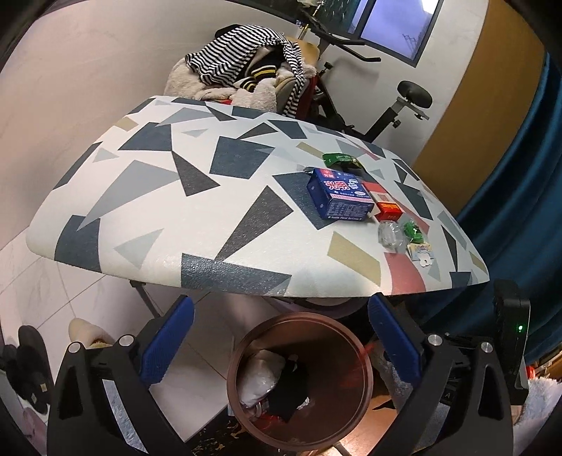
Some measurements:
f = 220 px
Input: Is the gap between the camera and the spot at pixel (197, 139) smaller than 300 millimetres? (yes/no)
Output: no
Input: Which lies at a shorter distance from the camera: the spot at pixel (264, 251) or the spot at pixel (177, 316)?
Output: the spot at pixel (177, 316)
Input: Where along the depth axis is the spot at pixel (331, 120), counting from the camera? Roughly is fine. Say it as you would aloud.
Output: one thousand ten millimetres
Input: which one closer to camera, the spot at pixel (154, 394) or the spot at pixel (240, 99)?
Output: the spot at pixel (154, 394)
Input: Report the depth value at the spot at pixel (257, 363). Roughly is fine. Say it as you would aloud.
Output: four hundred forty-eight millimetres
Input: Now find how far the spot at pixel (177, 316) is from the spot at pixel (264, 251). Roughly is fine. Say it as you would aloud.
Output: one hundred sixty-three millimetres
